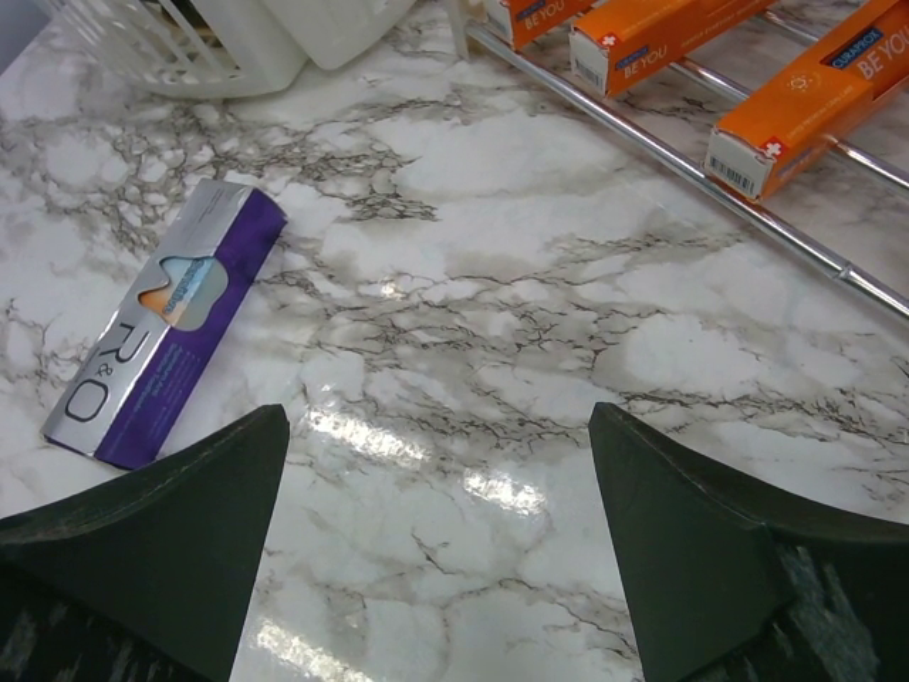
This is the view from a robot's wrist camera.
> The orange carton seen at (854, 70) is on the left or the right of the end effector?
In the photo, the orange carton seen at (854, 70) is found to the right of the gripper.
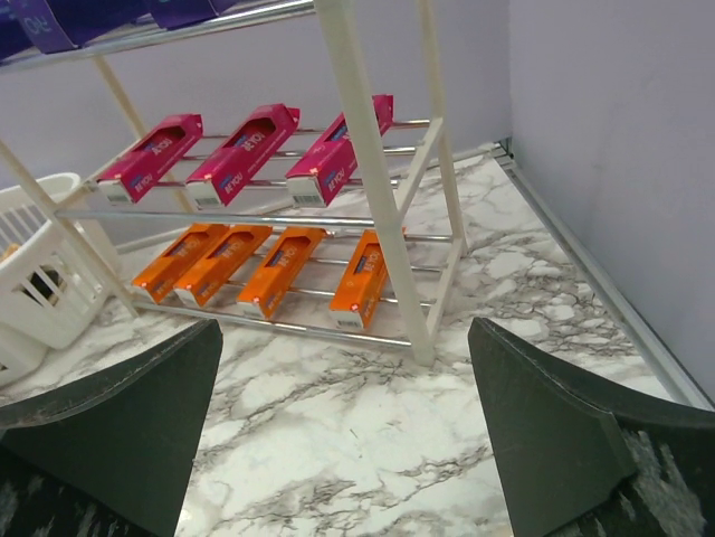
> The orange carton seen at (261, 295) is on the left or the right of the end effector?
In the photo, the orange carton seen at (261, 295) is found to the left of the gripper.
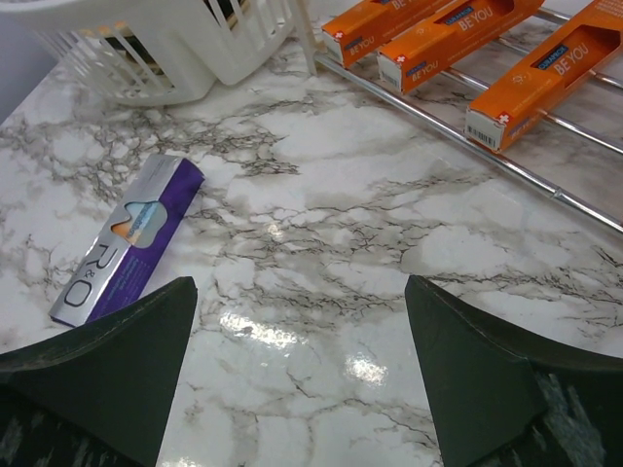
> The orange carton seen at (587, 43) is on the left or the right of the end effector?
In the photo, the orange carton seen at (587, 43) is found to the right of the gripper.
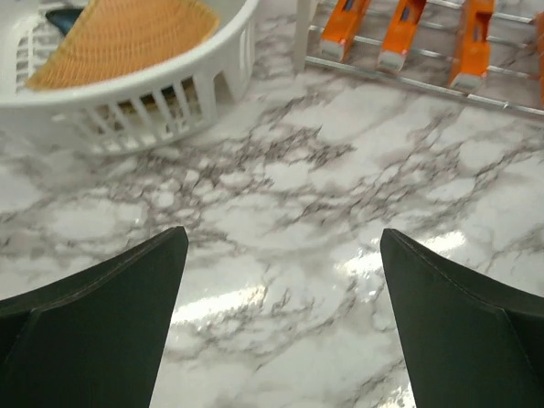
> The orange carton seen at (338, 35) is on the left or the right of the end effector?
In the photo, the orange carton seen at (338, 35) is found to the right of the gripper.
